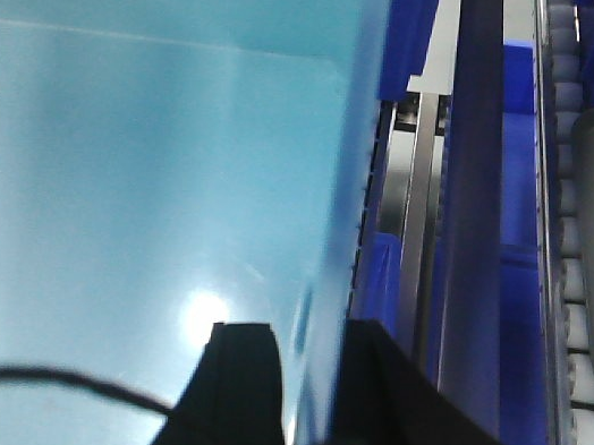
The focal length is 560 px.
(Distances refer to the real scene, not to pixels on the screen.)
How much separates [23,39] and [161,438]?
213mm

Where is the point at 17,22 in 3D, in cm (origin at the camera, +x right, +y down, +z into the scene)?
(-11.6, -8.3, 23.3)

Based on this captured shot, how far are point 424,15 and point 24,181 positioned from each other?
11.63 inches

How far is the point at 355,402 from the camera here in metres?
0.091

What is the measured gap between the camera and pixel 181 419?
0.082m

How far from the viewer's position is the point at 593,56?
1.589 ft

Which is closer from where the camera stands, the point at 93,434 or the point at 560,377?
the point at 93,434

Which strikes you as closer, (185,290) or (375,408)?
(375,408)

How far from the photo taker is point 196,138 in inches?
8.36

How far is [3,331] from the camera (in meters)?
0.234

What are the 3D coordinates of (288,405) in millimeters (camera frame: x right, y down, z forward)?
(-3, 74, 229)

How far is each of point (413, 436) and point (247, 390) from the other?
0.089 feet

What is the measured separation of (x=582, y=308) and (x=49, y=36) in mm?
373

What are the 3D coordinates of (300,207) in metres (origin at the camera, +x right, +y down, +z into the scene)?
(0.002, -0.006, 0.245)

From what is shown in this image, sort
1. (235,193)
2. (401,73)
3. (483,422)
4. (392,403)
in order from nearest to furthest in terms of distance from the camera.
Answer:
(392,403), (235,193), (483,422), (401,73)

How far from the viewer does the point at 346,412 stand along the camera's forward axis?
0.089 meters

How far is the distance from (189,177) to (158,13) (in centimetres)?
7.2

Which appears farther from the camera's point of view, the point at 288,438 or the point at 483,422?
the point at 483,422

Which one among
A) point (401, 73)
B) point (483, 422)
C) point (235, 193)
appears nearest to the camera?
point (235, 193)

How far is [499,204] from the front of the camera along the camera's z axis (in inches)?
15.44

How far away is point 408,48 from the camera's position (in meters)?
0.438

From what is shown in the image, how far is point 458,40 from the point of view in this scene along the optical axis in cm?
47.9

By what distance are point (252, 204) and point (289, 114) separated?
3.9 centimetres
